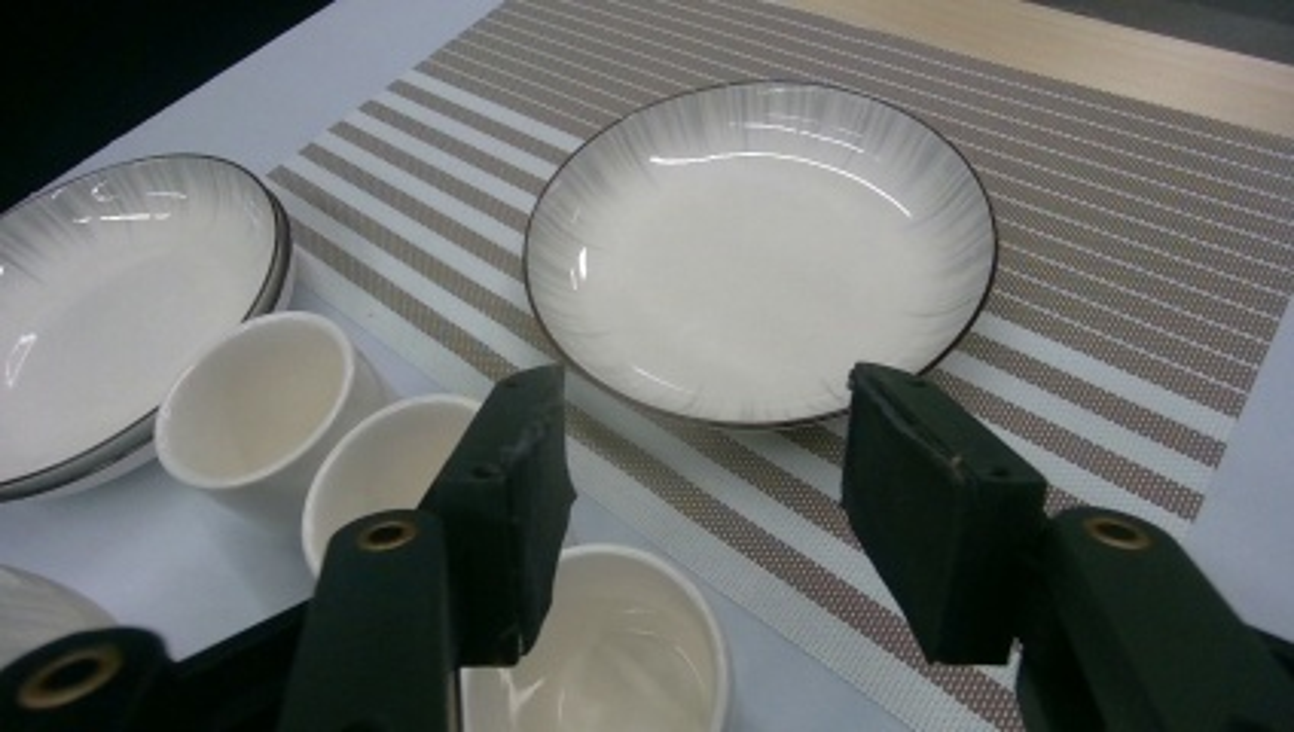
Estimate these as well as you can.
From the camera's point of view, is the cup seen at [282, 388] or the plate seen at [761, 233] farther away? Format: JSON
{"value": "plate"}

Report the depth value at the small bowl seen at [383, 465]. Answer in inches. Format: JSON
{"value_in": 7.8}

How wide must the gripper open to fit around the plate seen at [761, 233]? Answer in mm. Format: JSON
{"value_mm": 179}

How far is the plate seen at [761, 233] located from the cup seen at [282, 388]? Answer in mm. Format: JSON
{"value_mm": 201}

